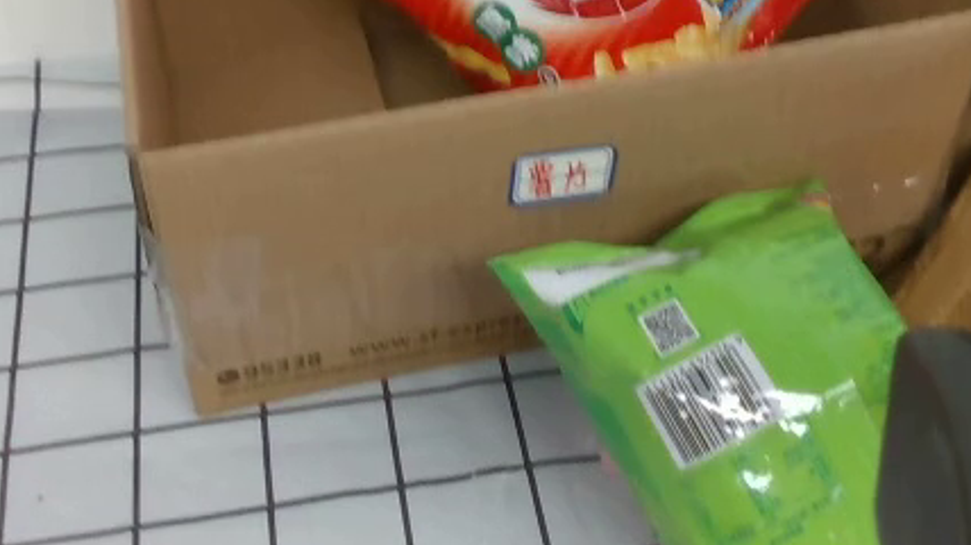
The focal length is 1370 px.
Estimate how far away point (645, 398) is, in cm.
43.0
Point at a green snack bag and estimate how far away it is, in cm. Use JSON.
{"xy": [724, 350], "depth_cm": 43.1}
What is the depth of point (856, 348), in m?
0.43
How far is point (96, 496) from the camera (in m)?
0.51
